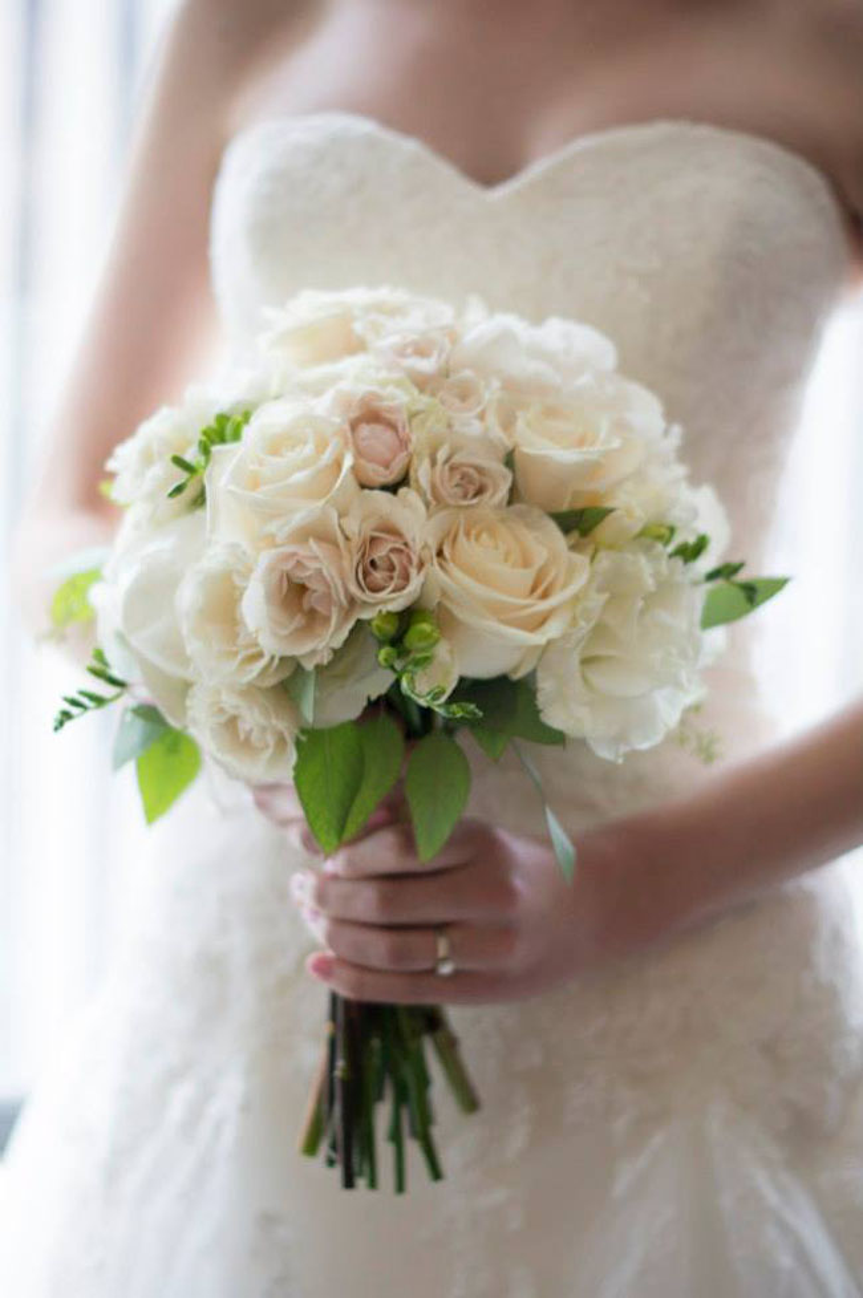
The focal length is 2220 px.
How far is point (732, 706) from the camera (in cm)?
106.0
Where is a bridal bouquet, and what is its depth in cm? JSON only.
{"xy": [404, 599], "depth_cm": 80.8}
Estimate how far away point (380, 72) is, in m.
1.118
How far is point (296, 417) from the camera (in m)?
0.826
